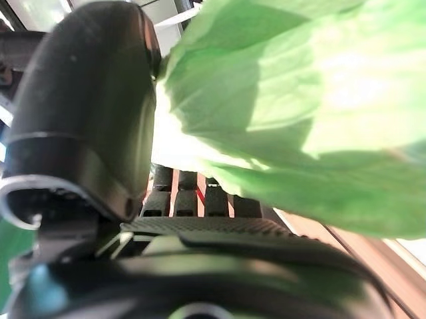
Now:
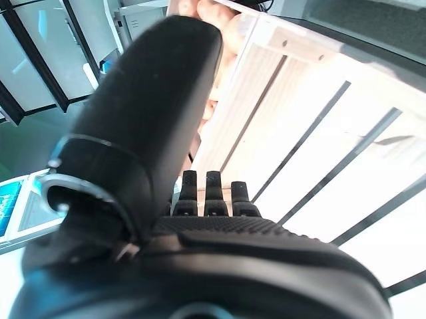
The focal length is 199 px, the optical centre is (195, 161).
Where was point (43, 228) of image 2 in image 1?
hidden
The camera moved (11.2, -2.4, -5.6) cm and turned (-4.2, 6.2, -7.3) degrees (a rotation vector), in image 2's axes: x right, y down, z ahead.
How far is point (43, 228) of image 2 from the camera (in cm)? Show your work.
Same point in image 1: hidden, so can't triangulate
Depth by eye ≈ 115.6 cm
